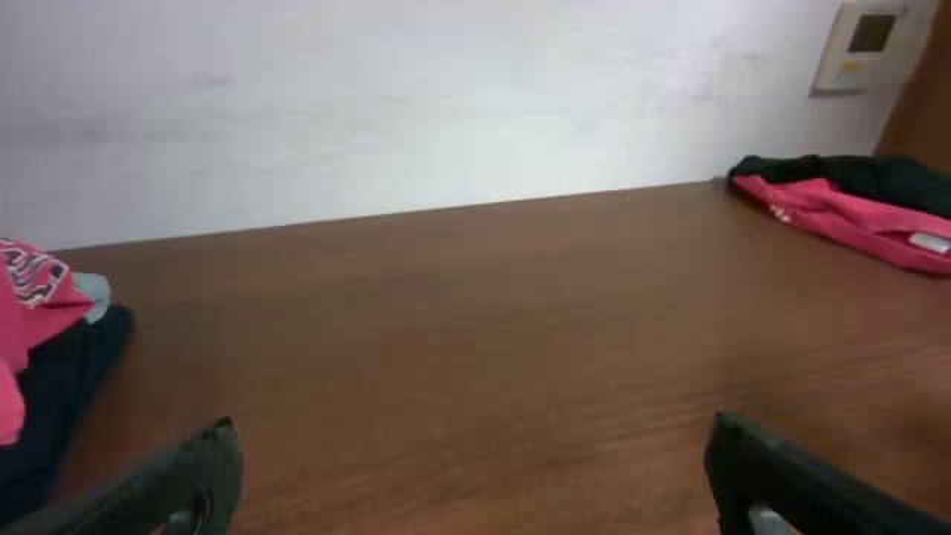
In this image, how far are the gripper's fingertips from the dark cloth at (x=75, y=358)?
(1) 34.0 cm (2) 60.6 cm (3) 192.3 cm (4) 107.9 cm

1

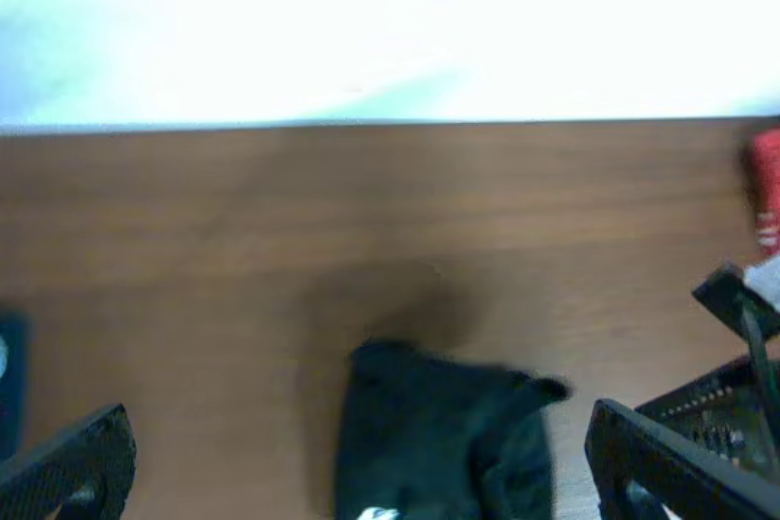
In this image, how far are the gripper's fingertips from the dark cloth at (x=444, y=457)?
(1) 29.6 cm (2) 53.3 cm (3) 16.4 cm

1

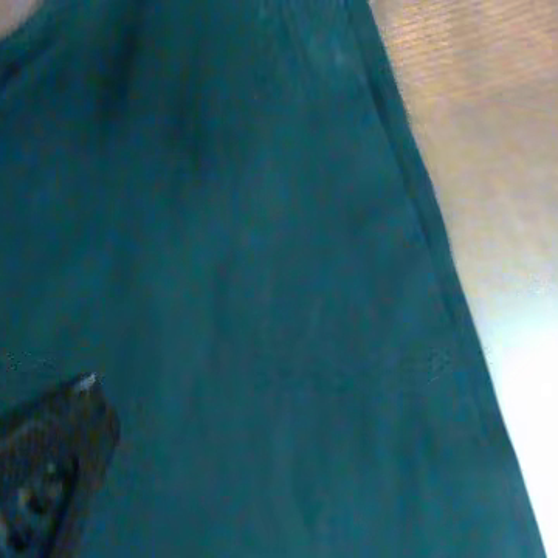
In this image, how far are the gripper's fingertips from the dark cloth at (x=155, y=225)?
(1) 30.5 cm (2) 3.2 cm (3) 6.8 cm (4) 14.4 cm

4

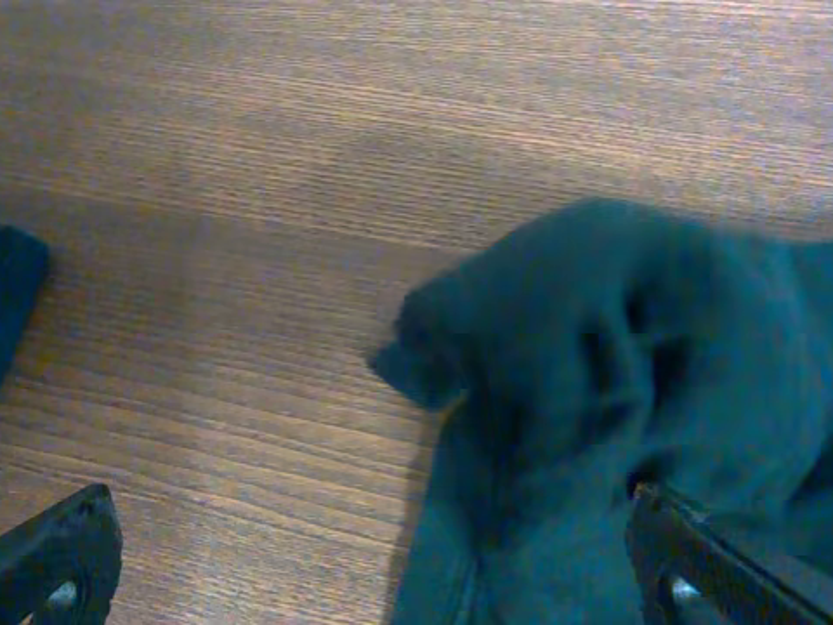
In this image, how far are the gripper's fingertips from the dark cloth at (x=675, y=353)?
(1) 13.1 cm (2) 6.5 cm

1

